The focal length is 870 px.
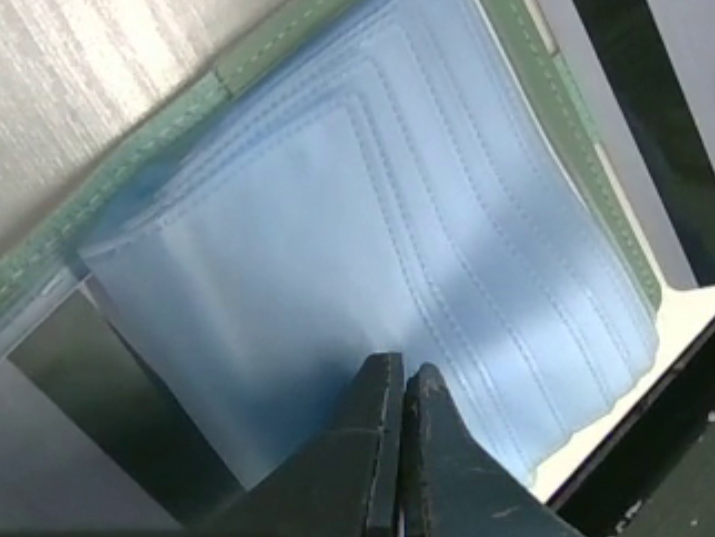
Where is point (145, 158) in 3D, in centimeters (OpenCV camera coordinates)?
(-3.1, -1.6, 12.8)

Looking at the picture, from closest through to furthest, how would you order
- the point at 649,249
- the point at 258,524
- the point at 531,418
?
the point at 258,524 < the point at 531,418 < the point at 649,249

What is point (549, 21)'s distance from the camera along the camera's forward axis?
169mm

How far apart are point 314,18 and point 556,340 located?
7.6 cm

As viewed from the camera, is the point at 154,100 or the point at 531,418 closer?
the point at 154,100

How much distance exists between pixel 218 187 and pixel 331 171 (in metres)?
0.019

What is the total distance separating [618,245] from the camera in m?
0.182

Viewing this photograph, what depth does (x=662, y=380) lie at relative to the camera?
21.1cm

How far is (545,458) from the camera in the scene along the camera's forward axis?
0.171 metres

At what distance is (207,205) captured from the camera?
0.416 feet

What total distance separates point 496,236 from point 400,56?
37 millimetres

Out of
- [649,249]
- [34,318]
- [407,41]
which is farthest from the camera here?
[649,249]

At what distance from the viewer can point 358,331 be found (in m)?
0.144

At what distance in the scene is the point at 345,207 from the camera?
140mm

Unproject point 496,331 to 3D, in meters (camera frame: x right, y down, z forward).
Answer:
(0.026, 0.012, 0.161)

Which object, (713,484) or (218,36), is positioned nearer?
(218,36)

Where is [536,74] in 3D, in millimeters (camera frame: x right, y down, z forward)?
(34, -37, 164)

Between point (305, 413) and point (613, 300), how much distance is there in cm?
7.2

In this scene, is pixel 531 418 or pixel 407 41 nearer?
pixel 407 41

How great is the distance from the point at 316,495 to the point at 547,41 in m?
0.115

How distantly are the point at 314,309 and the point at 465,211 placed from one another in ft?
0.112

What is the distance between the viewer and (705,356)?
0.218m

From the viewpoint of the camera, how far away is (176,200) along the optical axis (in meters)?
0.124
